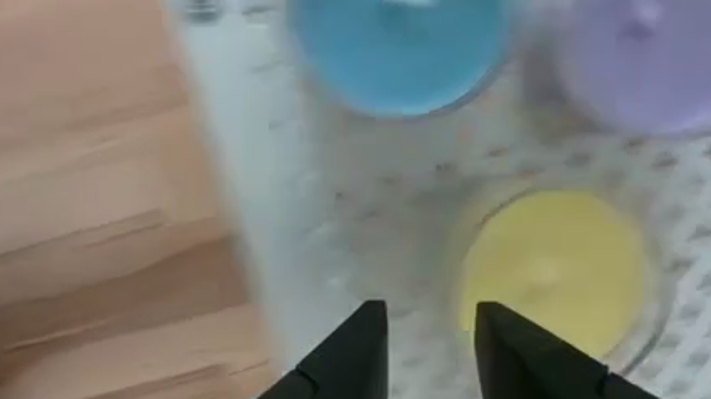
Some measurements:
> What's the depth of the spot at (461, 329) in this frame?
about 16.5 cm
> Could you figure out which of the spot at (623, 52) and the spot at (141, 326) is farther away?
the spot at (141, 326)
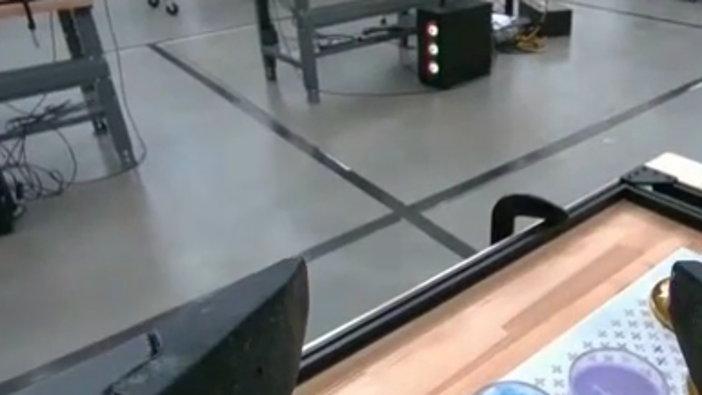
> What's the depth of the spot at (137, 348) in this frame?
about 7.6 cm
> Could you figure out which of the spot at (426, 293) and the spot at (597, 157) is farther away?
the spot at (597, 157)
